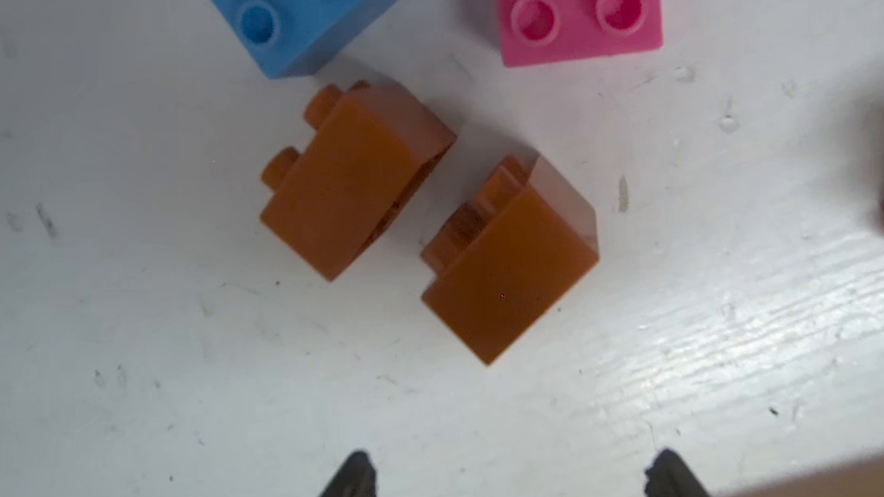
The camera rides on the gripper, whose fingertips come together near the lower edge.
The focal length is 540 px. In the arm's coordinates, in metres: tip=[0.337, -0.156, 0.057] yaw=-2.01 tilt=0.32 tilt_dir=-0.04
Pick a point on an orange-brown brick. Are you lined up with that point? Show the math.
Orange-brown brick: pixel (343, 185)
Where the gripper would land: (527, 344)
Gap right in the picture: about -0.034 m
Gap up in the picture: about 0.045 m
Picture right, in the arm's axes = (cos(yaw), sin(yaw)) = (cos(-2.01), sin(-2.01)) = (-0.425, -0.905)
Picture up, in the arm's axes = (-sin(yaw), cos(yaw)) = (0.905, -0.425)
Move = gap right * picture right + gap up * picture up = -0.034 * (-0.425, -0.905) + 0.045 * (0.905, -0.425) = (0.055, 0.012) m
Target = tip + move = (0.337, -0.156) + (0.055, 0.012) = (0.392, -0.144) m
Length of the move = sqrt(0.055^2 + 0.012^2) = 0.056 m
Lined up (within 0.02 m)? 0.056 >= 0.02, so no
